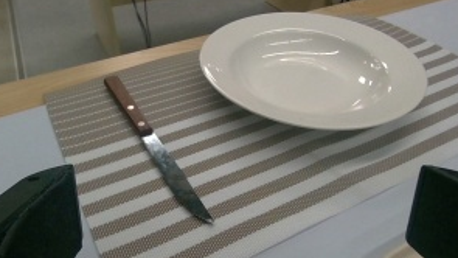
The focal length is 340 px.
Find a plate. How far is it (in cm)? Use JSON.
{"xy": [319, 73], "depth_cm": 35.8}
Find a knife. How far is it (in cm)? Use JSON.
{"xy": [174, 177], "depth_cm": 26.4}
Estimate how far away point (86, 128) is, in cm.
31.1
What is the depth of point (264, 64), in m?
0.368
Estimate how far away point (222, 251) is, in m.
0.224
